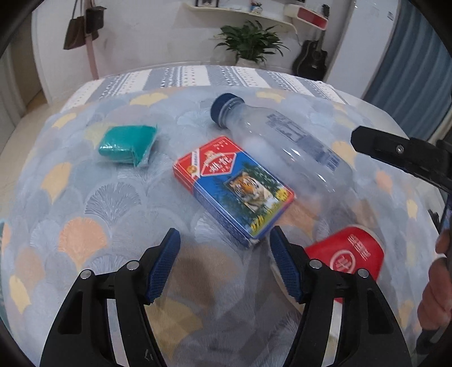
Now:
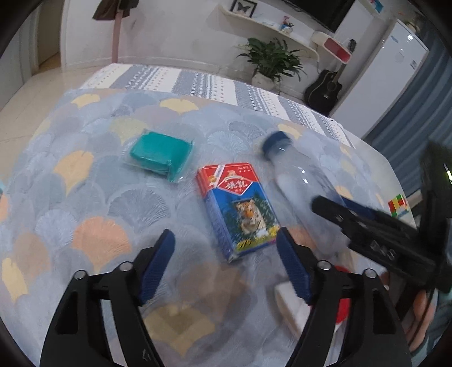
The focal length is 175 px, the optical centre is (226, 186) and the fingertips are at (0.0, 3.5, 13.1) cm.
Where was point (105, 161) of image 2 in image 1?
[81, 166]
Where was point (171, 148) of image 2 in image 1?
[134, 135]
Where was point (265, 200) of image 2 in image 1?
[258, 166]
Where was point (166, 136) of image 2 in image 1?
[129, 126]
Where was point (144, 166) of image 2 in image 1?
[112, 159]
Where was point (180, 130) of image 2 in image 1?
[148, 119]
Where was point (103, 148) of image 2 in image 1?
[79, 155]
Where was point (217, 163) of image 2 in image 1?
[190, 147]
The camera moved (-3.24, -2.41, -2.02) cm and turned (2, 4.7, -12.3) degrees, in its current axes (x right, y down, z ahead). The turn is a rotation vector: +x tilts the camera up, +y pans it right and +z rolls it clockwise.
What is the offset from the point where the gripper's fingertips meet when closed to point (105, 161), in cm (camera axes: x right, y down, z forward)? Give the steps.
Same point in image 1: (81, 166)
Lens distortion: too large to triangulate
Depth ~ 14.3 cm
Right of the camera ~ -12.1 cm
Down from the camera ~ -2.5 cm
From the fingertips = (right, down, depth) - fingertips = (-12.1, -2.5, 14.3) - (0.0, 3.5, 13.1) = (-12.1, -6.0, 1.2) cm
Between the fingers? no
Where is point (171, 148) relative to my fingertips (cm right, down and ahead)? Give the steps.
Same point in image 1: (134, 135)
Lens distortion: too large to triangulate
Depth ~ 15.2 cm
Right of the camera ~ -5.0 cm
Down from the camera ~ -3.5 cm
From the fingertips = (right, down, depth) - fingertips = (-5.0, -3.5, 15.2) - (0.0, 3.5, 13.1) = (-5.0, -7.0, 2.1) cm
Between the fingers? no
